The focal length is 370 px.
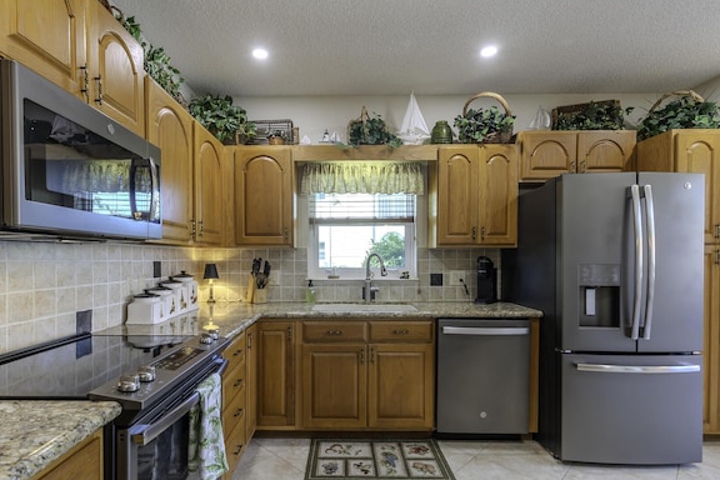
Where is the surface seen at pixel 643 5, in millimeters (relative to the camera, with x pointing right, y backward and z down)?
(1541, -2102, -1279)

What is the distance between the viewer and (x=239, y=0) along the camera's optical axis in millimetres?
1960

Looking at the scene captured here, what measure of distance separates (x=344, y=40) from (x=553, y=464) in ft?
9.68

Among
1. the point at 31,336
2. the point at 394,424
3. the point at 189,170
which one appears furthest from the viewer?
the point at 394,424

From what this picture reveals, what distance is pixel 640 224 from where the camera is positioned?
2281mm

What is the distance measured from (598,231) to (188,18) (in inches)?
108

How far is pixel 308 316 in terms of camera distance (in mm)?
2549

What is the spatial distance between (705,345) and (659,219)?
1.00 metres

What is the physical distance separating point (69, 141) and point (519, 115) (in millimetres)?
3196

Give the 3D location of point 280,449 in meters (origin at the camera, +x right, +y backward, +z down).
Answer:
(-0.53, -2.43, 1.39)

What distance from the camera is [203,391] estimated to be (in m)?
1.37

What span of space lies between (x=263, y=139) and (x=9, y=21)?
6.61 feet

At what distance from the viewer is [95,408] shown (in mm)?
922

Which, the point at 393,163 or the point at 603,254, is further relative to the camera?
the point at 393,163

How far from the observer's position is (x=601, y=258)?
2.33 m

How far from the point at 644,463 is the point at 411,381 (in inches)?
56.9

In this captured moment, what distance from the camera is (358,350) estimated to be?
8.39 ft

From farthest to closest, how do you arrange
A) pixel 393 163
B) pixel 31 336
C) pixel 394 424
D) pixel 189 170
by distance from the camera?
pixel 393 163
pixel 394 424
pixel 189 170
pixel 31 336

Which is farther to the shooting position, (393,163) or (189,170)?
(393,163)

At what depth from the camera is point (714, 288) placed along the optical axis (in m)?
2.58

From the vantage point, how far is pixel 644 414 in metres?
2.32

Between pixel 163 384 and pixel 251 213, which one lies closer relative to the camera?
pixel 163 384

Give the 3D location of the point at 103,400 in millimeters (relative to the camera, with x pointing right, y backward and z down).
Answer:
(-696, -968, 434)
